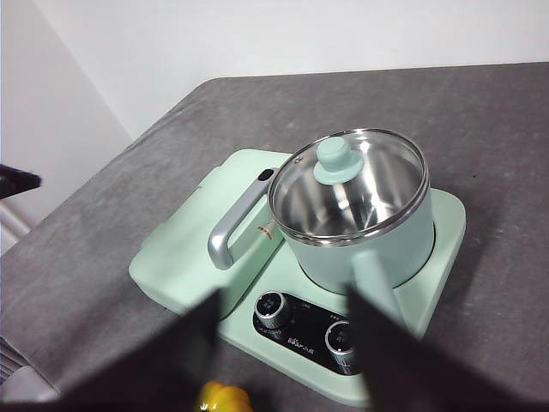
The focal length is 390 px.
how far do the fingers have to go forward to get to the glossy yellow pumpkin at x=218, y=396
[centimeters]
17.1
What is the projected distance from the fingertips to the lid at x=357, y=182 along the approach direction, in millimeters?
240
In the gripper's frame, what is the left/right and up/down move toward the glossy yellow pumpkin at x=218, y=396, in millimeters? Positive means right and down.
-60, 228
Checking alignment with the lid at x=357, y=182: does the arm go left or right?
right
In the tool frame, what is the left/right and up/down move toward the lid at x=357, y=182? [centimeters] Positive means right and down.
7.1, 3.9
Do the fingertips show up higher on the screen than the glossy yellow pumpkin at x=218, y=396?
yes
